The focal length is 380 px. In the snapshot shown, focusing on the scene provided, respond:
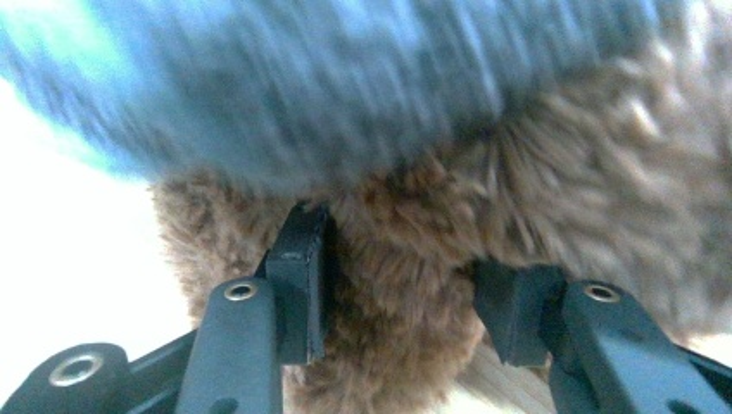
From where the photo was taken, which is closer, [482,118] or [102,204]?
[482,118]

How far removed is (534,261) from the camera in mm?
73

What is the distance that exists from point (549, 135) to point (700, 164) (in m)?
0.024

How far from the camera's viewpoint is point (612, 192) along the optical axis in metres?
0.067

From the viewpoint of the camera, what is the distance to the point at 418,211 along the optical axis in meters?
0.079

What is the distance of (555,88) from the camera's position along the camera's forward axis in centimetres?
6.5

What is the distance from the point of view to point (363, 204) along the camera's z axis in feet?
0.273

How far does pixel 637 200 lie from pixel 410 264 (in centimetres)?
4.5

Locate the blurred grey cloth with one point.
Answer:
[346,76]

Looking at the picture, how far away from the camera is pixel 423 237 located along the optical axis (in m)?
0.080

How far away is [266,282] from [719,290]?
0.278ft

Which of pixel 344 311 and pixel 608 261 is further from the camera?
pixel 344 311

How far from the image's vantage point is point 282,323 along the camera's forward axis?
0.240 ft

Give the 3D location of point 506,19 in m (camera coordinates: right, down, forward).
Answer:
(0.022, -0.030, 0.059)

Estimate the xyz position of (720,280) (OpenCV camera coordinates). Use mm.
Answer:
(66, 14, 69)

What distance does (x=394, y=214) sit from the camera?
0.265 ft

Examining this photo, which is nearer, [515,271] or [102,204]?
[515,271]
